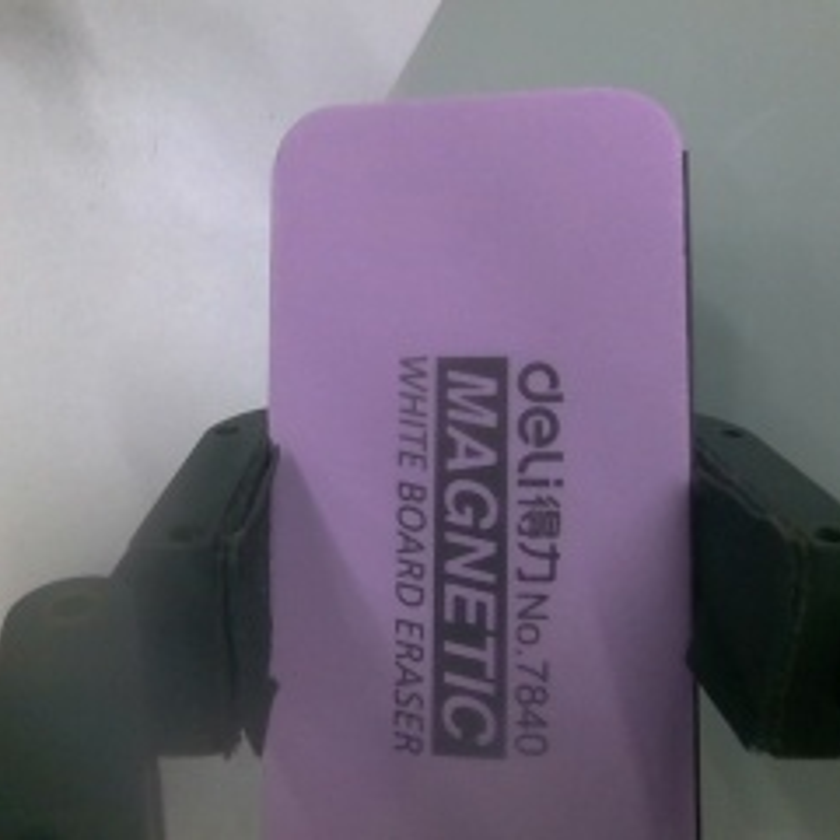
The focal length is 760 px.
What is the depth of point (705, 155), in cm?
11.8
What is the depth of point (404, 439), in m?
0.080
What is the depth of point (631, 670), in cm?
7.5
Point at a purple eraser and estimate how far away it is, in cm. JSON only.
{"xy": [481, 719], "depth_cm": 7.5}
